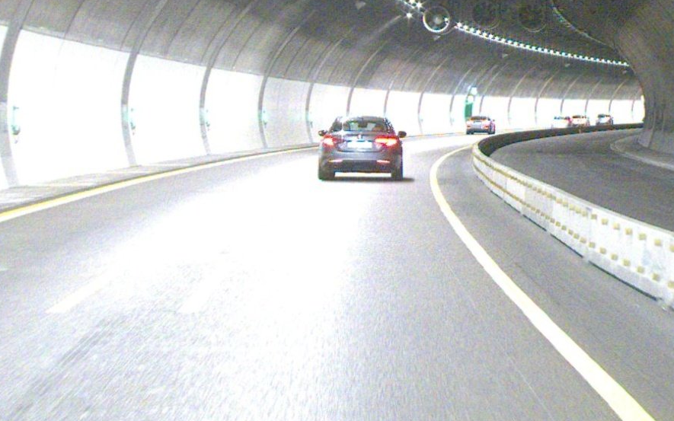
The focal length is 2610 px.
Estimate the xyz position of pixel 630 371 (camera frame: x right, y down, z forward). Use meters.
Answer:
(1.71, 0.93, 15.17)

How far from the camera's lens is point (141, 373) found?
14.9 m

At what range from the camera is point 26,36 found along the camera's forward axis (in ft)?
158

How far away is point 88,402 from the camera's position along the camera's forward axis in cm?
1349

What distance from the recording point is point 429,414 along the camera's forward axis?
13.1 m

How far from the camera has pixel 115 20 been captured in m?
59.1

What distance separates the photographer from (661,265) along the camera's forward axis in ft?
71.8

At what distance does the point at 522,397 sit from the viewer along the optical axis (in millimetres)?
13854

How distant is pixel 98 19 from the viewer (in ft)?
186

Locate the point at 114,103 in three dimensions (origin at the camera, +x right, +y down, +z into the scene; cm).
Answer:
(-534, -255, 6266)

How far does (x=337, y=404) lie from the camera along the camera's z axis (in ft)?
43.6

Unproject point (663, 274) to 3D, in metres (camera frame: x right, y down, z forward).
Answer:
(2.69, 0.52, 21.47)
